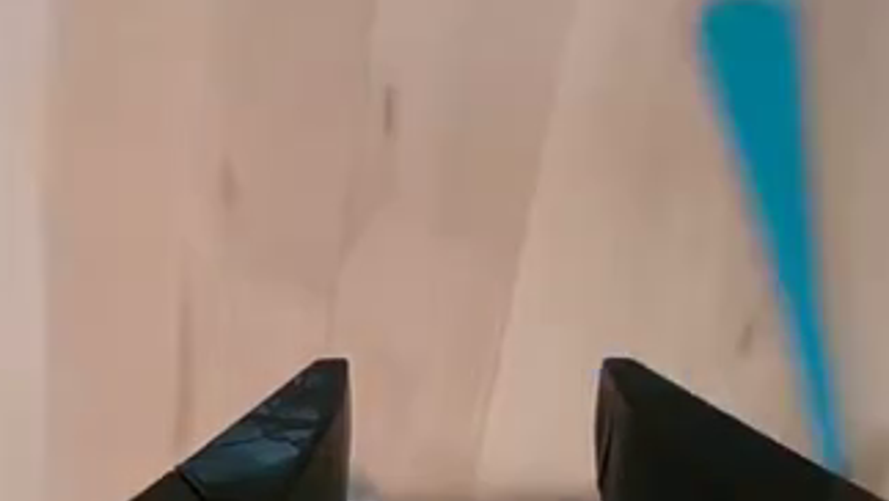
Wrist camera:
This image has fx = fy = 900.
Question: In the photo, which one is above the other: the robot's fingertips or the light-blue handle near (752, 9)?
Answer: The light-blue handle near (752, 9).

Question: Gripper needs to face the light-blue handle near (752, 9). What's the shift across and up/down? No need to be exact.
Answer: Right by 7 cm, up by 4 cm.

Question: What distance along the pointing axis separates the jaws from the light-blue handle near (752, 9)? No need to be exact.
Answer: 10 cm.

